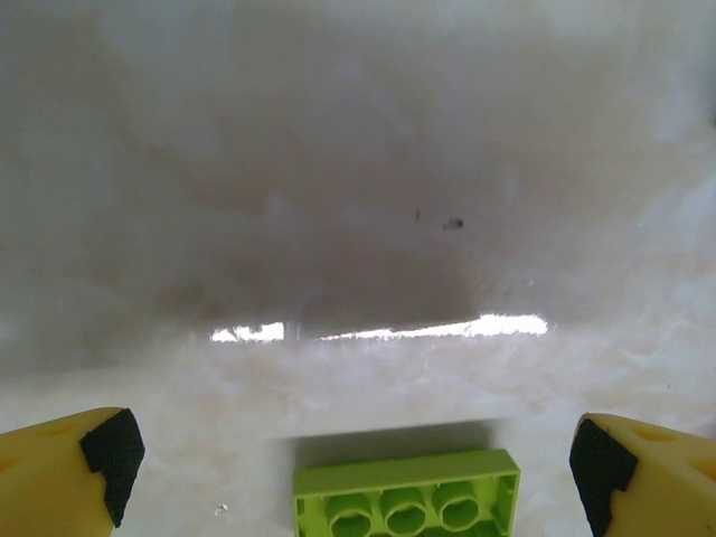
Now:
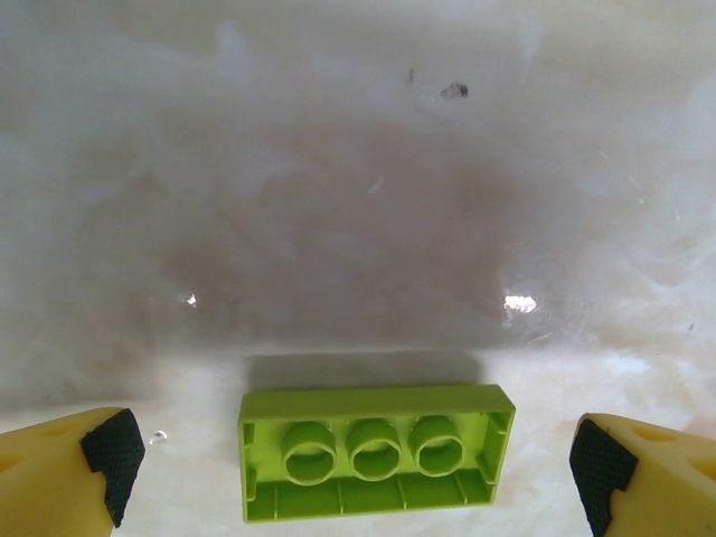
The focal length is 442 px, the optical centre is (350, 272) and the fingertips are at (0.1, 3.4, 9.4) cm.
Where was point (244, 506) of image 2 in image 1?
out of view
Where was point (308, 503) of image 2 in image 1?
out of view
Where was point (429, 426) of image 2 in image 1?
[448, 490]
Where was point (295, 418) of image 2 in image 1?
[337, 491]
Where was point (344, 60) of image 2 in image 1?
[364, 210]
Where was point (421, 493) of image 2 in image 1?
out of view
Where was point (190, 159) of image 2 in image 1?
[246, 292]
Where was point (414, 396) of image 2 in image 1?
[434, 464]
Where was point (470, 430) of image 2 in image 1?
[484, 490]
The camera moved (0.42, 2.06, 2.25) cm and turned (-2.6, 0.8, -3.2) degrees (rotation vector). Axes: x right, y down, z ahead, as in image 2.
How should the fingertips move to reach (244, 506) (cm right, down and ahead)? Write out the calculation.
Match in image 1: out of view, so can't triangulate
Depth by eye: about 10.4 cm
Right of the camera = (x - centre x) * depth / focal length = (244 - 350) * 10.4 / 442 = -2.5 cm
Down from the camera = (y - centre y) * depth / focal length = (506 - 272) * 10.4 / 442 = 5.5 cm
Offset = (right, down, depth) - fingertips = (-2.5, 5.5, 10.4) - (0.1, 3.4, 9.4) = (-2.6, 2.1, 1.0) cm
If I closed now, would that point be between the fingertips? no
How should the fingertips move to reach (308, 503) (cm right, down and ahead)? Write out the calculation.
Match in image 1: out of view, so can't triangulate
Depth by eye: about 11.0 cm
Right of the camera = (x - centre x) * depth / focal length = (308 - 350) * 11.0 / 442 = -1.0 cm
Down from the camera = (y - centre y) * depth / focal length = (503 - 272) * 11.0 / 442 = 5.7 cm
Offset = (right, down, depth) - fingertips = (-1.0, 5.7, 11.0) - (0.1, 3.4, 9.4) = (-1.1, 2.3, 1.6) cm
If I closed now, would that point be between the fingertips? no
